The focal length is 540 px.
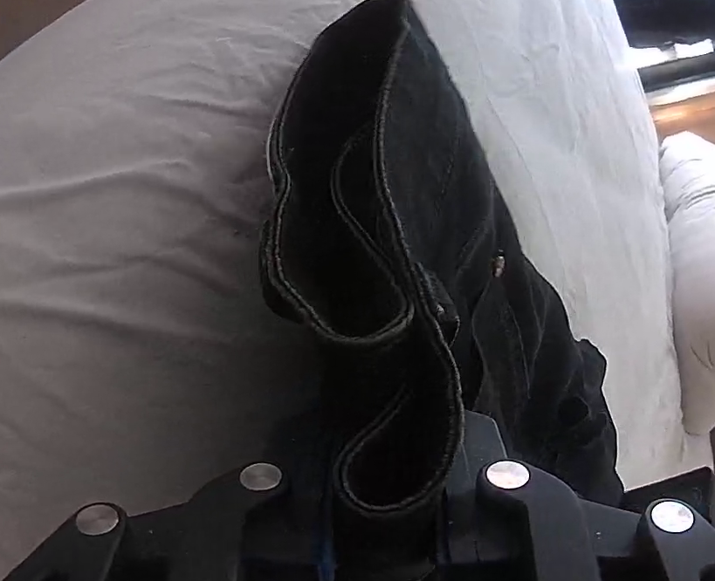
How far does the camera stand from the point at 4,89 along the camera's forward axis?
0.543 feet

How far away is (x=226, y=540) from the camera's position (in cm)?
7.2

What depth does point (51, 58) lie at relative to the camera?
0.585ft

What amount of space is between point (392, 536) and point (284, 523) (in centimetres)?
2.0

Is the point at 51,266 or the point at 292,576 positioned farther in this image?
the point at 51,266

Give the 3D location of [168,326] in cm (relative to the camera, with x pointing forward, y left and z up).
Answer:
(18.6, 6.8, -1.4)

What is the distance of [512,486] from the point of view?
0.082 meters

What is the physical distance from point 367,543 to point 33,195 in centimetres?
15.2

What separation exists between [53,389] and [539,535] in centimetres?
14.8

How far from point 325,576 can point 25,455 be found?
11.9 centimetres

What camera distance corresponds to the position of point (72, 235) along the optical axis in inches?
6.50

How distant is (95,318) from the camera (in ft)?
0.545

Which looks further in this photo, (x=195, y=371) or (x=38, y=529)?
(x=195, y=371)

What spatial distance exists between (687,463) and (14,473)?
169.6 cm

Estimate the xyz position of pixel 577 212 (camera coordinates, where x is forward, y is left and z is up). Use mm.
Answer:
(551, -240, 83)

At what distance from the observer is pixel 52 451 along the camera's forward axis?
14.8cm

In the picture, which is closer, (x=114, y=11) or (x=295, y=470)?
(x=295, y=470)

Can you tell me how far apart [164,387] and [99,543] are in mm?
116

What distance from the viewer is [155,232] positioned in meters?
0.186

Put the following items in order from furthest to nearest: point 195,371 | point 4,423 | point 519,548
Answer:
point 195,371
point 4,423
point 519,548

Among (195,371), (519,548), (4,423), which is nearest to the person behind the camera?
(519,548)

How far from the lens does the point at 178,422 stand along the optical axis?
185 mm

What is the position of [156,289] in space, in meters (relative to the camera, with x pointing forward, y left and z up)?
(0.184, 0.072, -0.001)
